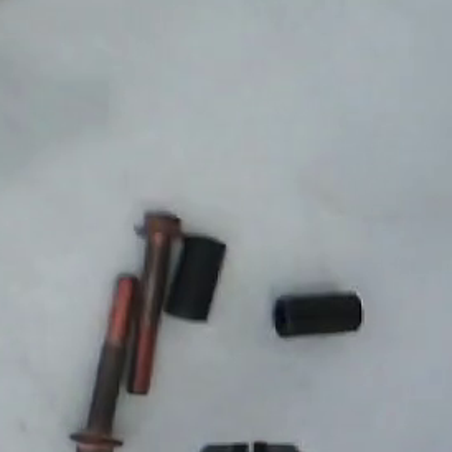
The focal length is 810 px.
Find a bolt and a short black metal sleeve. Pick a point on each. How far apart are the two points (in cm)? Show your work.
Bolt: pixel (96, 439), depth ≈ 29.7 cm
Short black metal sleeve: pixel (198, 269), depth ≈ 31.5 cm
Offset in the image plane ≈ 7.2 cm
Depth offset = 31.5 - 29.7 = 1.8 cm
Distance = sqrt(offset in the image plane^2 + depth offset^2) = sqrt(7.2^2 + 1.8^2) = 7.4 cm
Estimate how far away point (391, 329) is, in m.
0.355
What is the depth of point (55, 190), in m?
0.316
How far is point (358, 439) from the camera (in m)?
0.347
